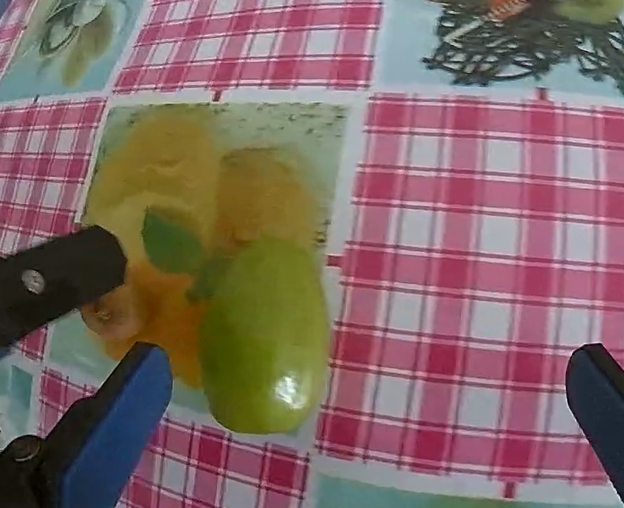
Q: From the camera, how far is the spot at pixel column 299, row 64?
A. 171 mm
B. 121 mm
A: A. 171 mm
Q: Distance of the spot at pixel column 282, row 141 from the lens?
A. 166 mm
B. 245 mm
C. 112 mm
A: A. 166 mm
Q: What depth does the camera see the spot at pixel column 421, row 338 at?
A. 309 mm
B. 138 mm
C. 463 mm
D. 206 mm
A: B. 138 mm
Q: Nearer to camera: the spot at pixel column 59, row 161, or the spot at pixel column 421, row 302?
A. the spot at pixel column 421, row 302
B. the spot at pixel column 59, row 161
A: A. the spot at pixel column 421, row 302
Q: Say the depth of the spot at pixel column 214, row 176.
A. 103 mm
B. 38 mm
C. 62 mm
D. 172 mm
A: D. 172 mm
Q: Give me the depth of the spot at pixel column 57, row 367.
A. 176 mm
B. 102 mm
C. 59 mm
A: A. 176 mm
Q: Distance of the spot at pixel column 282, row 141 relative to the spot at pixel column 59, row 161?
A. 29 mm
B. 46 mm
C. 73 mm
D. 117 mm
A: D. 117 mm
